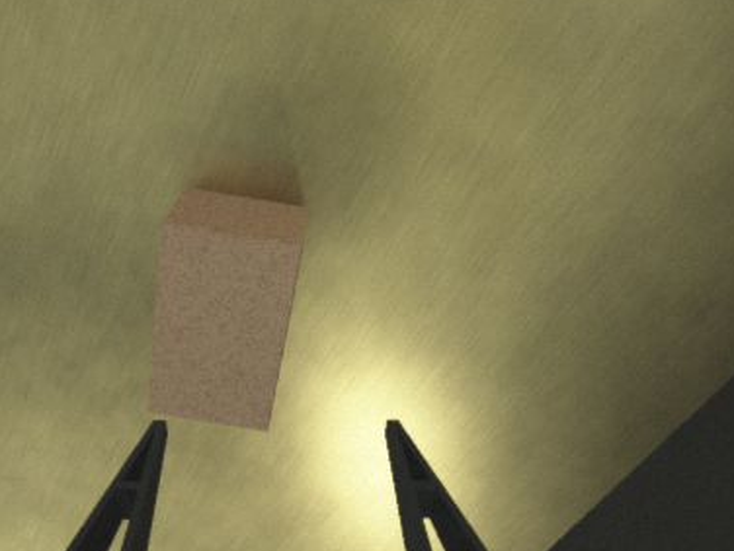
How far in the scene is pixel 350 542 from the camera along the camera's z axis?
29.7 centimetres

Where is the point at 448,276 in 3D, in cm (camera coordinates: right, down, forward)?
(3.0, 0.0, 23.0)

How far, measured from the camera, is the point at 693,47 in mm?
198

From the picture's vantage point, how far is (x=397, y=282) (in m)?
0.229

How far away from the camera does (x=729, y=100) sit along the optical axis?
20.8 centimetres

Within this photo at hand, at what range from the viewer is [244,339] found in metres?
0.191

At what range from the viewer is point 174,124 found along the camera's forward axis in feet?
0.619

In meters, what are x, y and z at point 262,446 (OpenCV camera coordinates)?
(-0.053, 0.082, 0.263)

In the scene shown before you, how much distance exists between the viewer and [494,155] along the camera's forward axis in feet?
0.683

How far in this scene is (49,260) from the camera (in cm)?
20.8
